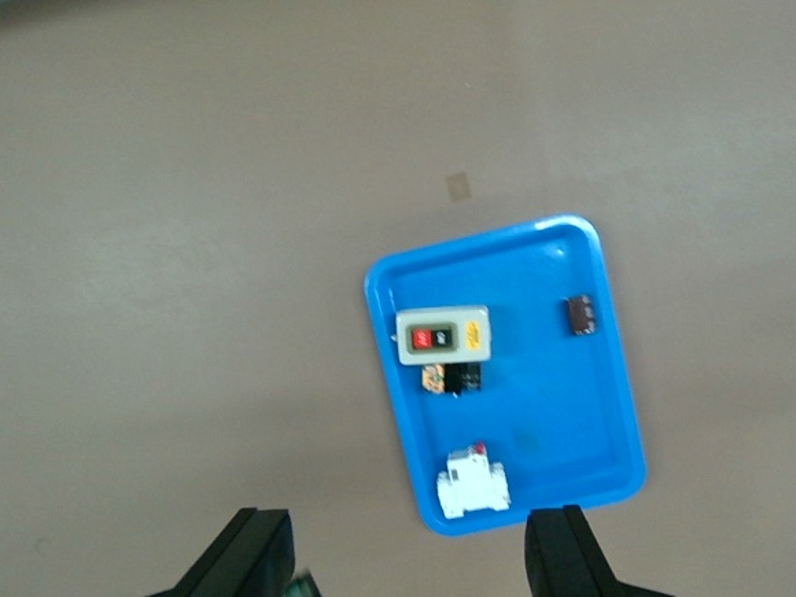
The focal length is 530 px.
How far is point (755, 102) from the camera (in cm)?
58.3
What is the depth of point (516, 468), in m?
0.64
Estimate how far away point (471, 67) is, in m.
0.59
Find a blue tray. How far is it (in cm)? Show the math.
Position in the image: (551, 412)
Edges: (393, 404), (621, 350)
Apparent size = sqrt((621 - 393)**2 + (404 - 350)**2) = 234 px
Actual size ~ 26.2 cm
Depth = focal length * actual size / apparent size = 530 * 26.2 / 234 = 59.3 cm
